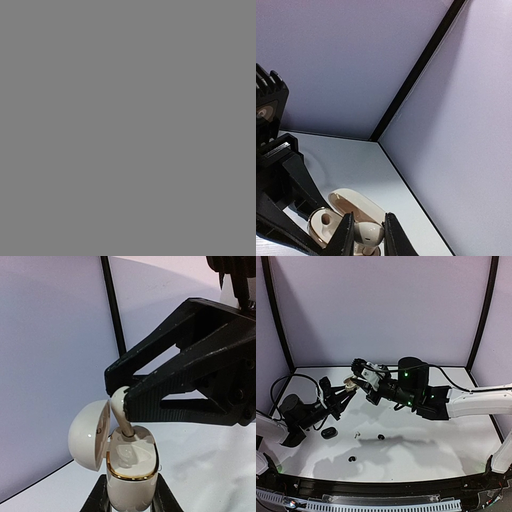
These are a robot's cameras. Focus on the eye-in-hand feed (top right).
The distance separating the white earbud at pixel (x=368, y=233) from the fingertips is 0.5 in.
